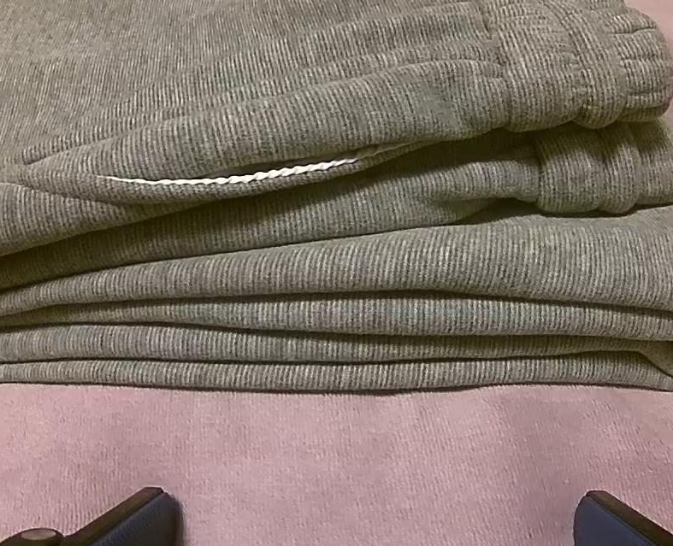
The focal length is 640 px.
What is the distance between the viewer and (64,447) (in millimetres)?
157

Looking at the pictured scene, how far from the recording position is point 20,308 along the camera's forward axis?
165 millimetres

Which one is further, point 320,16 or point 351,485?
point 320,16

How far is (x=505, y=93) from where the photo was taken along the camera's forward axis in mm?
162

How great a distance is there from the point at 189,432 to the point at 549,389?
9.7cm

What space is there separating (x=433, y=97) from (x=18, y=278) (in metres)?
0.12

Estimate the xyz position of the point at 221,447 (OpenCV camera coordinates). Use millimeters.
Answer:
(-30, 44, 156)

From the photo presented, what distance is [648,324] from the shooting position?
0.490 ft

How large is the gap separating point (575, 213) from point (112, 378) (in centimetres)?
13.8

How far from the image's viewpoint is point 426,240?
15.6 centimetres

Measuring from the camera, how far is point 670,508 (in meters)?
0.13

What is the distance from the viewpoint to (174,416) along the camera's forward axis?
164mm

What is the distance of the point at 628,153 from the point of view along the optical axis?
0.558 ft

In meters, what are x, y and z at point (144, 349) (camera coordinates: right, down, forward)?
(-0.053, 0.020, 0.170)

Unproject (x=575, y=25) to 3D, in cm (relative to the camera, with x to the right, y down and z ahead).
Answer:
(7.1, -7.8, 17.4)

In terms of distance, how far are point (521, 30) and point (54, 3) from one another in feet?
0.56

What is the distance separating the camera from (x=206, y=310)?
0.543ft

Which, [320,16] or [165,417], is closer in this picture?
[165,417]

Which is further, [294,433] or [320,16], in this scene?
[320,16]

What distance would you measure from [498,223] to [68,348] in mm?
125

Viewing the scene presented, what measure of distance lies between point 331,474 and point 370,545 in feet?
0.07
